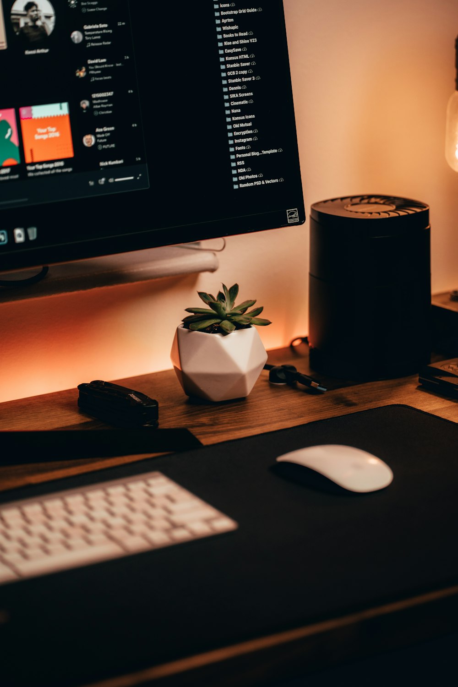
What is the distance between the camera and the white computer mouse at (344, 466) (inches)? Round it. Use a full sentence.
Seen from the camera, the white computer mouse at (344, 466) lies at a depth of 38 in.
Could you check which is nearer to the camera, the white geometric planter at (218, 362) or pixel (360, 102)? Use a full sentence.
Between the white geometric planter at (218, 362) and pixel (360, 102), the one that comes first in depth is the white geometric planter at (218, 362).
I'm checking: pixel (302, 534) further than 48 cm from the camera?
Yes
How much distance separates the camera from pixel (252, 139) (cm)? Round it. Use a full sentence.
Pixel (252, 139) sits 114 cm from the camera.
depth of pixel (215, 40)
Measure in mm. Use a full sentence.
Pixel (215, 40) lies at roughly 1110 mm from the camera.
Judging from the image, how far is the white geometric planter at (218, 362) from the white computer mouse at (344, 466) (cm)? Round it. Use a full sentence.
The Euclidean distance from the white geometric planter at (218, 362) to the white computer mouse at (344, 466) measures 23 cm.
